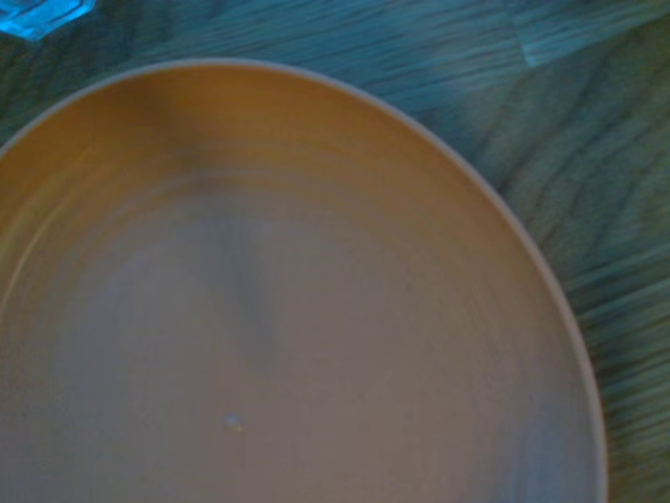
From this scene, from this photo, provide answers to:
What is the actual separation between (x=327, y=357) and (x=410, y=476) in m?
0.04

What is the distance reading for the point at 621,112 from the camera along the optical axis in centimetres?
15.8

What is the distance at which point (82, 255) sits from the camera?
192mm

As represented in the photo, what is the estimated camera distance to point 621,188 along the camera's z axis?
15.9cm

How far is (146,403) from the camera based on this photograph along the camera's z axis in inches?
7.50

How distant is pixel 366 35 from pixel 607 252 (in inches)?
3.38

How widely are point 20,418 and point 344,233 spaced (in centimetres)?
11.5

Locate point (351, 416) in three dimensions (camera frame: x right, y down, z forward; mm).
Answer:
(2, 45, 175)

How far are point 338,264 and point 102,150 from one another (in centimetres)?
7.5

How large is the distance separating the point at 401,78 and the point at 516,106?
3.1cm

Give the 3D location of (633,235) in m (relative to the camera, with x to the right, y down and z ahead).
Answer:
(0.073, -0.005, 0.159)

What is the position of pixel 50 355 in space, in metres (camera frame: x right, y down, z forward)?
(-0.090, 0.031, 0.194)

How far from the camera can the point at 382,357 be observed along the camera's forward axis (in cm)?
17.2

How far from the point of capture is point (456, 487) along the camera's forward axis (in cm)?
16.7

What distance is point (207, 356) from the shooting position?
18.6 cm

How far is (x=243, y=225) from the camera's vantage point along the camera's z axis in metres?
0.18

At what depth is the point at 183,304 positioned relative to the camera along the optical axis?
0.613 feet

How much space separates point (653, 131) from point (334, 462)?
0.12 meters
